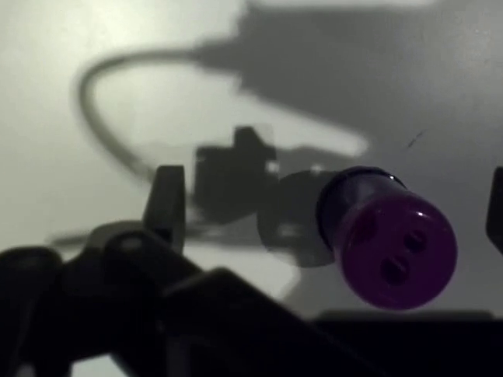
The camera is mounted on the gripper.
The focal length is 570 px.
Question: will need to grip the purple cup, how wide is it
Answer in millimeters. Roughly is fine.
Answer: 41

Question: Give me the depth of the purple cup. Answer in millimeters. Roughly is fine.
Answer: 212

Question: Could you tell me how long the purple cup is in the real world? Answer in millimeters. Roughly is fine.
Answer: 68

